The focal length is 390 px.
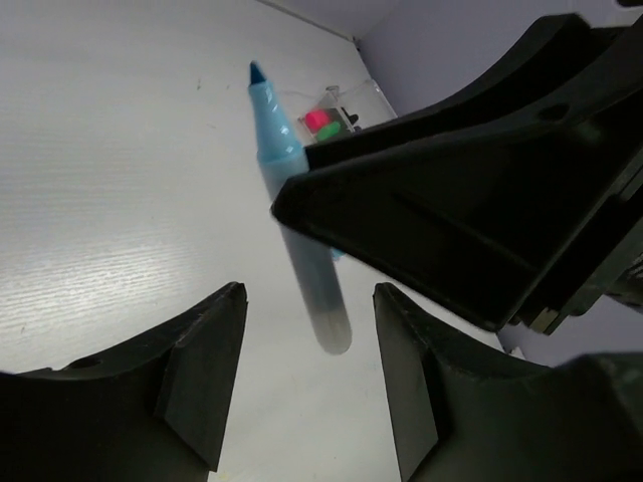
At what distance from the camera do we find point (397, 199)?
0.372 ft

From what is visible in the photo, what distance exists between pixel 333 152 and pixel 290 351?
0.27 meters

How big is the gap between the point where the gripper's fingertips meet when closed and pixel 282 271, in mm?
261

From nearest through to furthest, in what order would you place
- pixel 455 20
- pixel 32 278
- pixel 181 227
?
pixel 32 278 → pixel 181 227 → pixel 455 20

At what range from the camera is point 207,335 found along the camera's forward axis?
4.03 inches

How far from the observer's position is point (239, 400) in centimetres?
31.7

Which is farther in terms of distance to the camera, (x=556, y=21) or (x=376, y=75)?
(x=376, y=75)

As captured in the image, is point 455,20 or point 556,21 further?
point 455,20

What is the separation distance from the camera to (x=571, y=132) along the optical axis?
0.340 ft

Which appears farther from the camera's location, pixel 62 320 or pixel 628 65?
pixel 62 320

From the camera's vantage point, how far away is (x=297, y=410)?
0.35 m

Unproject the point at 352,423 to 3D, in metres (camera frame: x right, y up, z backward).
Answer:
(0.028, -0.176, -0.391)

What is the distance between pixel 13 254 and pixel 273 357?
210 millimetres

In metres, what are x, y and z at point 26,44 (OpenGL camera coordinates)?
(-0.237, 0.161, -0.310)

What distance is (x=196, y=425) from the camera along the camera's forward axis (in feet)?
0.31

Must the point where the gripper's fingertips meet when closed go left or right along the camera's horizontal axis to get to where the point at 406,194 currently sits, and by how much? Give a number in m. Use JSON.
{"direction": "right", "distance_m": 0.029}

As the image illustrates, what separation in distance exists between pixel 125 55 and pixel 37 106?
113 millimetres

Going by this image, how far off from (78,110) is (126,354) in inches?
12.49

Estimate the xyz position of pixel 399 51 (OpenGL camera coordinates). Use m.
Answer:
(0.155, 0.405, -0.811)

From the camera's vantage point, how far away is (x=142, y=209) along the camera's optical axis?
0.32 metres

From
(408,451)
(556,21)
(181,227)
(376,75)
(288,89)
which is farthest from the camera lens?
(376,75)

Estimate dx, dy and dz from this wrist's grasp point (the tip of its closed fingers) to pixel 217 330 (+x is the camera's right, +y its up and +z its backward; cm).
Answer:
(-2.5, -0.8, 3.8)

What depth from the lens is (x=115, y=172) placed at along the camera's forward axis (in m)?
0.32

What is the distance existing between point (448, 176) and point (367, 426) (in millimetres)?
357

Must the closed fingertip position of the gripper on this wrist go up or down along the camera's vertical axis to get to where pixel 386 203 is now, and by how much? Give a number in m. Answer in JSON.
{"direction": "up", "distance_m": 0.029}

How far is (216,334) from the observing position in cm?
11.1

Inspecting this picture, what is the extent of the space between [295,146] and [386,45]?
0.83 m
